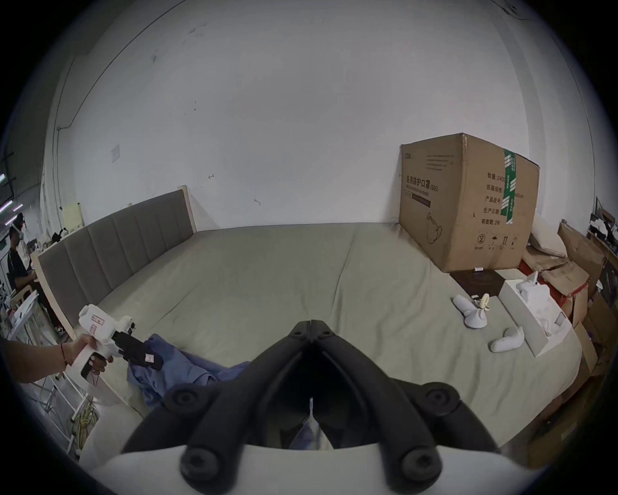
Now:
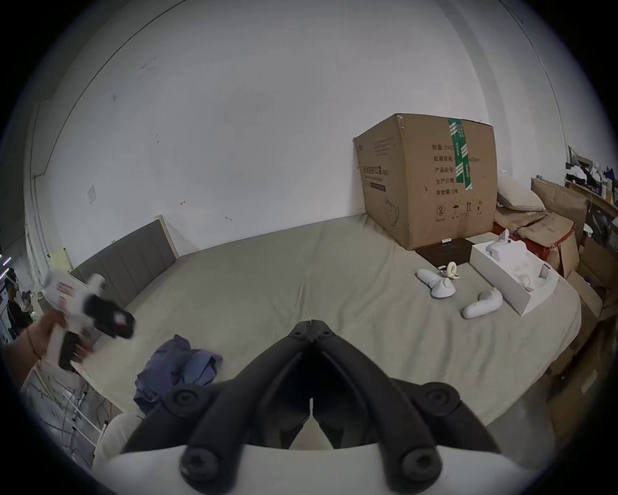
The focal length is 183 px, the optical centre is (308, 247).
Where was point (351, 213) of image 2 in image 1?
[384, 220]
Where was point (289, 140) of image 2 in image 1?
[336, 133]
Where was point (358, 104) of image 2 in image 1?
[410, 111]
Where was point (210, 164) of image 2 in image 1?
[247, 142]
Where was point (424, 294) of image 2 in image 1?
[458, 321]
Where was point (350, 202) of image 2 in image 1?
[385, 209]
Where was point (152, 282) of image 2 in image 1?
[164, 253]
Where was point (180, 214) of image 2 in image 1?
[206, 188]
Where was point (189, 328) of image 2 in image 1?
[204, 316]
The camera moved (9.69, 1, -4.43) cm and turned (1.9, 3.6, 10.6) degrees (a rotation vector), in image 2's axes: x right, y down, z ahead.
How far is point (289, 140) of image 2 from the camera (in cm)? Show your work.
In image 1: (336, 133)
Lens distortion: too large to triangulate
Estimated depth ≈ 99.2 cm
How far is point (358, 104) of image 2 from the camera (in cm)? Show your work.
In image 1: (410, 111)
Lens distortion: too large to triangulate
Estimated depth ≈ 88.9 cm
